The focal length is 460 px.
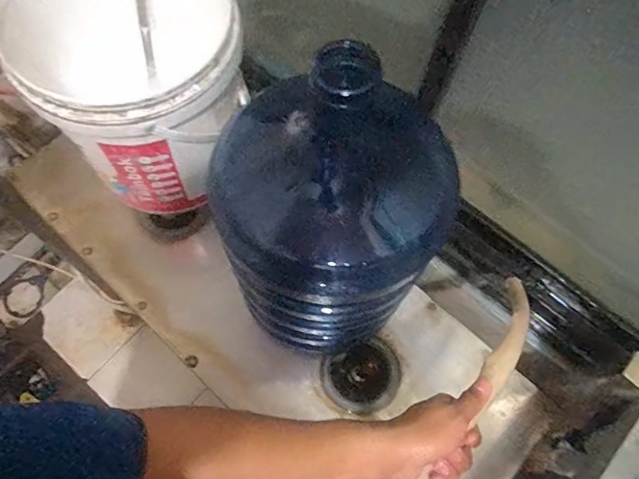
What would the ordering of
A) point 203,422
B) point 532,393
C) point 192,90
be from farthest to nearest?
point 532,393 > point 192,90 > point 203,422

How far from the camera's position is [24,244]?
1.354 metres

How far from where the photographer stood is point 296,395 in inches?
27.92

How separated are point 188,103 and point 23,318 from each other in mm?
1190

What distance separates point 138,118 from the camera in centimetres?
56.3

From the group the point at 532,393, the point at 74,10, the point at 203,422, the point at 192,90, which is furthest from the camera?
the point at 532,393

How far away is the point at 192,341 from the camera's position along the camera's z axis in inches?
28.81

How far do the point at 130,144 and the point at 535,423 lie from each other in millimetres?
746

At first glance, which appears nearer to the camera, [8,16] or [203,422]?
[203,422]

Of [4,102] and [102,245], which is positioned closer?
[102,245]

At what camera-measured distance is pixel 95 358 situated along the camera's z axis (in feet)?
4.417

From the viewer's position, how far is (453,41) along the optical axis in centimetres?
57.7

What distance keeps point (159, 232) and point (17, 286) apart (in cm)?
91.2

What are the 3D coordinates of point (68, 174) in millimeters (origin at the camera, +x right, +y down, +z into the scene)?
(-459, -116, 839)

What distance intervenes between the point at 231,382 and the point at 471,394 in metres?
0.389

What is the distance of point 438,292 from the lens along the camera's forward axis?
87.1cm

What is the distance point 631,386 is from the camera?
56.3cm

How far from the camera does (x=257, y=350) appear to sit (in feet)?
2.375

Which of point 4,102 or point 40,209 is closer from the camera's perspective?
point 40,209

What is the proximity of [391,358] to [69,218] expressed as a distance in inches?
24.00

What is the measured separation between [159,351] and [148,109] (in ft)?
3.309

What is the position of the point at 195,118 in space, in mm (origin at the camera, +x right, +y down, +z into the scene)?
(-170, -162, 639)

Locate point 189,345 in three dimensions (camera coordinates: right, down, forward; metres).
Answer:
(-0.211, 0.174, 0.729)
